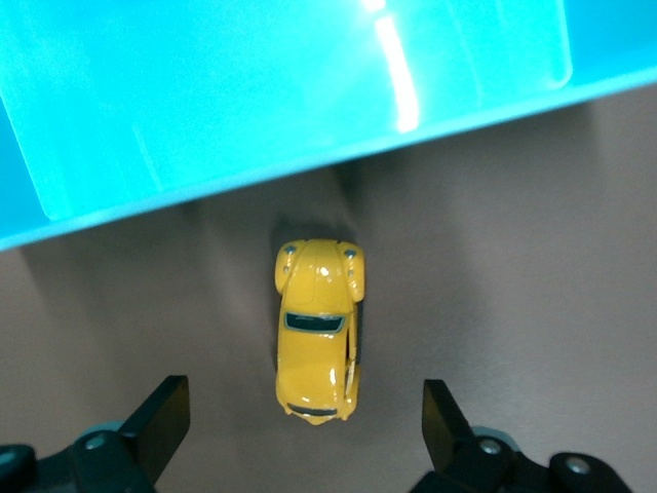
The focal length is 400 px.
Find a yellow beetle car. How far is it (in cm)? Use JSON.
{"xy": [320, 272], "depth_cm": 20.5}
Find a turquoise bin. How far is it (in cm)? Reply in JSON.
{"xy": [147, 105], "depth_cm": 21.6}
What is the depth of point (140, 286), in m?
0.24
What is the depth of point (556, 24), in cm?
18.3
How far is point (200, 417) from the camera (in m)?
0.26
